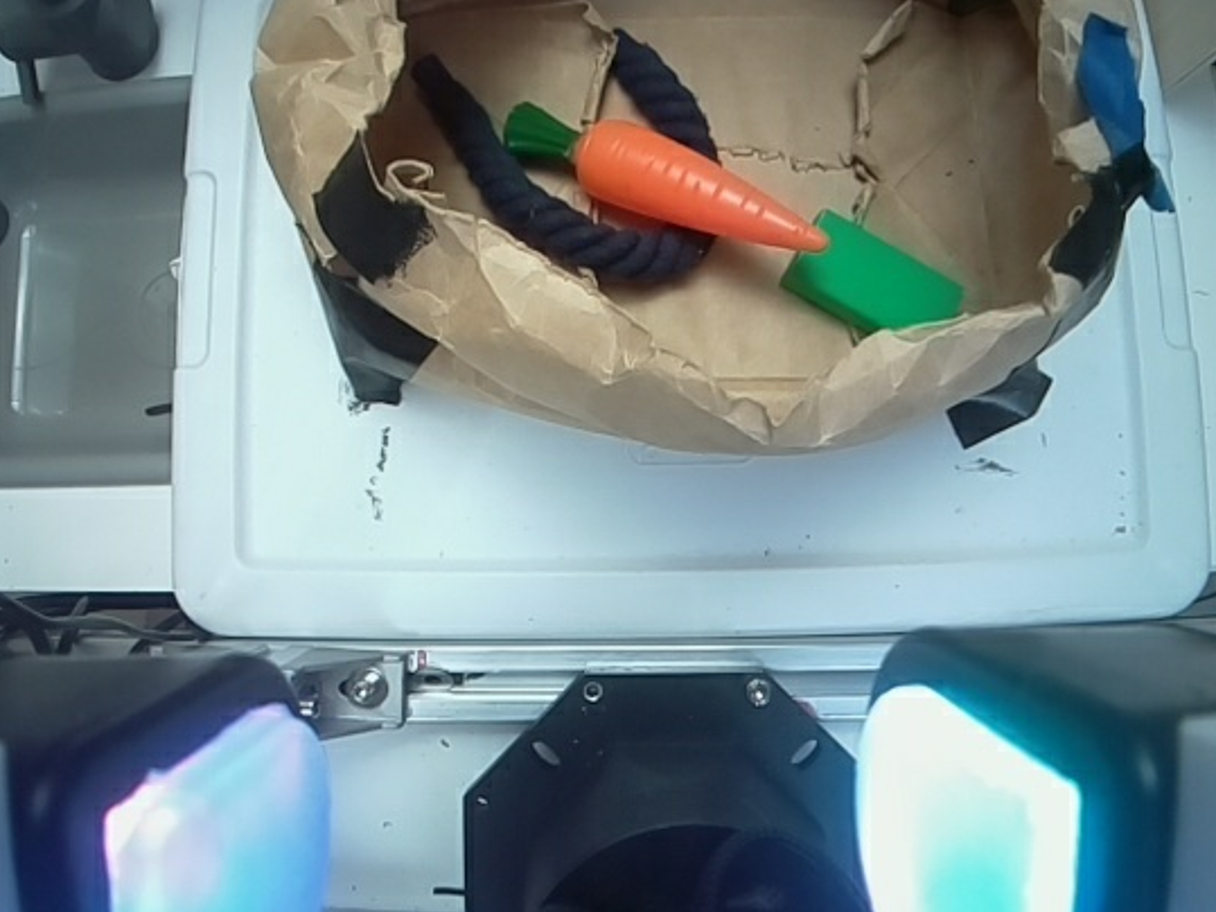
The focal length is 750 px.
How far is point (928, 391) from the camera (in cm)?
16.7
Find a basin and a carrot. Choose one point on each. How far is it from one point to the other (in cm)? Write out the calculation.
Basin: pixel (25, 364), depth: about 38.6 cm
Carrot: pixel (632, 168), depth: about 26.1 cm
Gap in the image plane: about 31.9 cm
Depth gap = 38.6 - 26.1 = 12.5 cm
Straight-line distance = sqrt(gap in the image plane^2 + depth gap^2) = sqrt(31.9^2 + 12.5^2) = 34.3 cm
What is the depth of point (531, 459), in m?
0.290
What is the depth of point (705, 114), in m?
0.278
